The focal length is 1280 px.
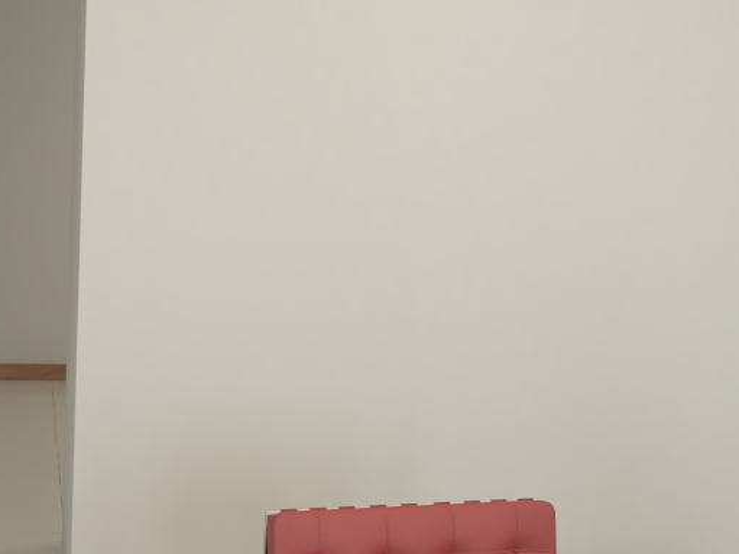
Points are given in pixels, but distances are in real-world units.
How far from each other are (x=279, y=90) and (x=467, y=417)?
1236mm

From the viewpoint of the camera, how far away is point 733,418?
177 inches

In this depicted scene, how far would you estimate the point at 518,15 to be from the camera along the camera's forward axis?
4075 millimetres

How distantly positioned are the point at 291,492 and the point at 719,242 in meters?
1.65

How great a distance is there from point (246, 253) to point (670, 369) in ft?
4.94

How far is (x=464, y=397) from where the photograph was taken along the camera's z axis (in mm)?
4233

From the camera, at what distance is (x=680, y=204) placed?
14.2ft

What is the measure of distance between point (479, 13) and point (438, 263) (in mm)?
798

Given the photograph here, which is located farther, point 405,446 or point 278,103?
point 405,446

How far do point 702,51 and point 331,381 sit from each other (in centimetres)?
161

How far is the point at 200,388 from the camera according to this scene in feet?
13.1

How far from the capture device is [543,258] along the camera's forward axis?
4.23 meters

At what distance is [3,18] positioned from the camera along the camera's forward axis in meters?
6.91

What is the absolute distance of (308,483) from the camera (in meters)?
4.14

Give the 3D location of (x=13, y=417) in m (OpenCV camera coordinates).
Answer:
(-1.82, 0.72, 6.45)

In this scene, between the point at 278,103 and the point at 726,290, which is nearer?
the point at 278,103

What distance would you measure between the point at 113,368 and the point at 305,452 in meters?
0.68

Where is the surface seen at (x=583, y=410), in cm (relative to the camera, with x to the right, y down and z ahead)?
(71, 44, 435)

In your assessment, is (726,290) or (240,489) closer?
(240,489)

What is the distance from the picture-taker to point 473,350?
4.21m

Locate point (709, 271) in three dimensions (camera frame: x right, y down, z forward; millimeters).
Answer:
(1129, -20, 4388)
